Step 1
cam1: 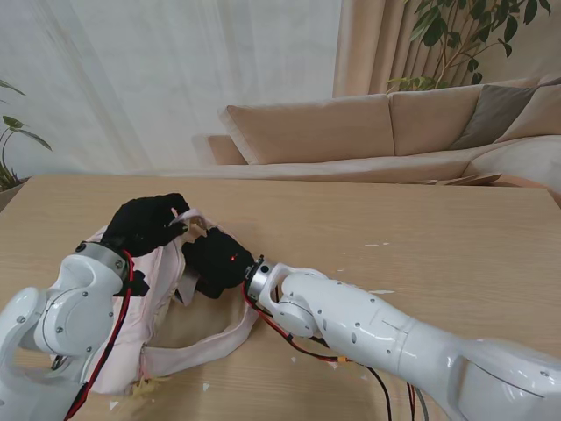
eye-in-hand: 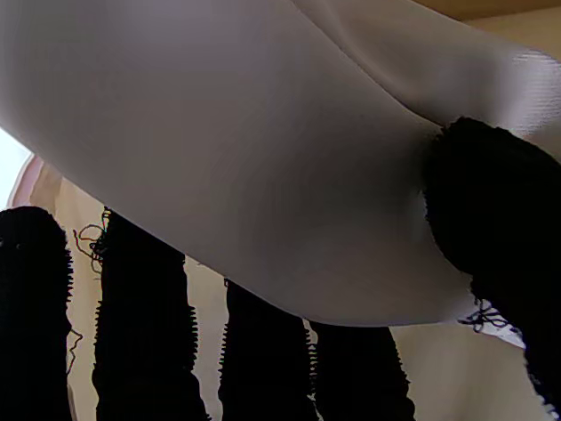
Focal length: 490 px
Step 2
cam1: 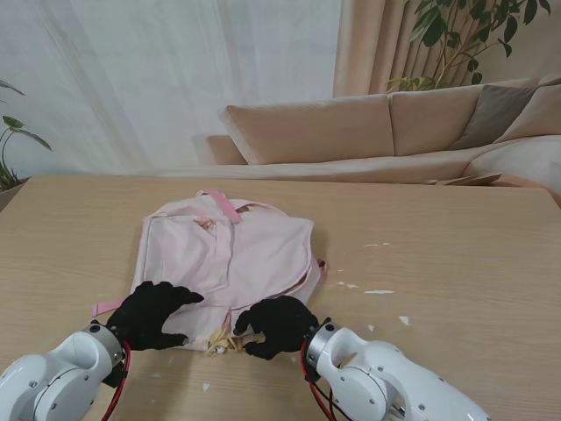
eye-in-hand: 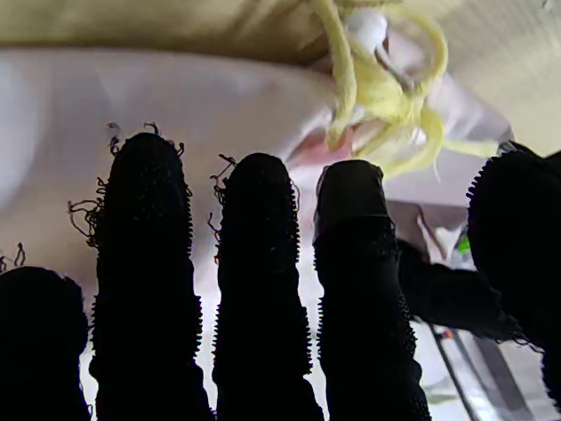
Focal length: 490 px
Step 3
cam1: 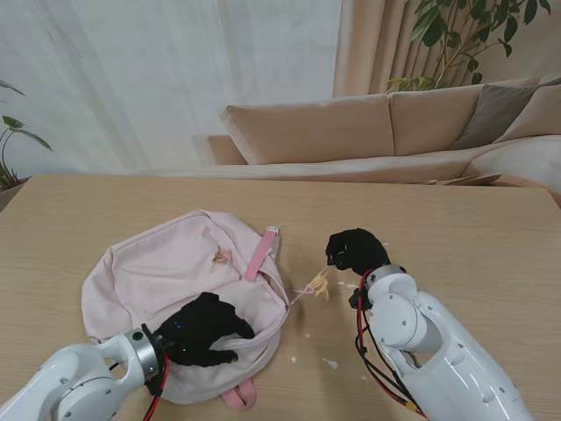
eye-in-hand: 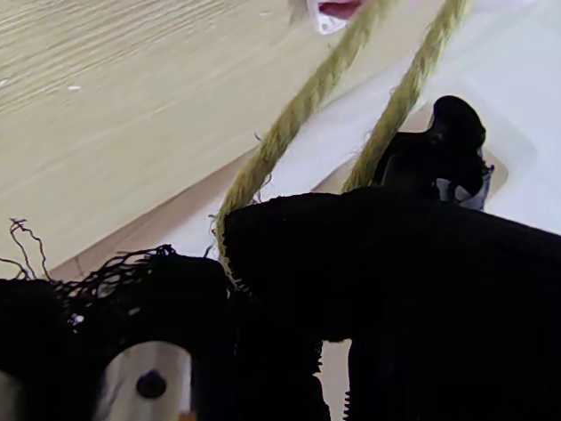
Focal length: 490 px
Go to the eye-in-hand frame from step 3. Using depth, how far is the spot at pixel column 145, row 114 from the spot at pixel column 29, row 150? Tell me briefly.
Approximately 7.0 cm.

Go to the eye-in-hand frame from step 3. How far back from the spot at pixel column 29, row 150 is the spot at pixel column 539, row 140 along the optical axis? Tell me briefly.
29.1 cm more distance.

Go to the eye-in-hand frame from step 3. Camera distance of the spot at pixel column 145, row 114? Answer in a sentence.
I'd say 28.6 cm.

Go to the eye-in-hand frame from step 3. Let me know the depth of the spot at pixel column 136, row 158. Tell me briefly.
Depth: 33.3 cm.

